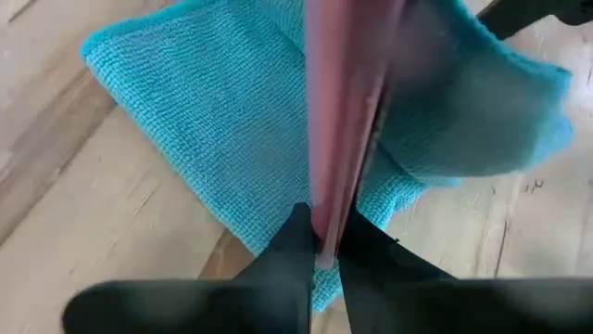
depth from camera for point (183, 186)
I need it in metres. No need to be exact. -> 0.12 metres.
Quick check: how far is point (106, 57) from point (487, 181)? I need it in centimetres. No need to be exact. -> 18 centimetres.
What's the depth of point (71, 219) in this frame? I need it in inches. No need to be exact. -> 4 inches.
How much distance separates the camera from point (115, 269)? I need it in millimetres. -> 107 millimetres.
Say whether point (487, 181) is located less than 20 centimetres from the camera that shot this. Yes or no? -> Yes.
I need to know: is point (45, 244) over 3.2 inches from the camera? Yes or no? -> Yes.
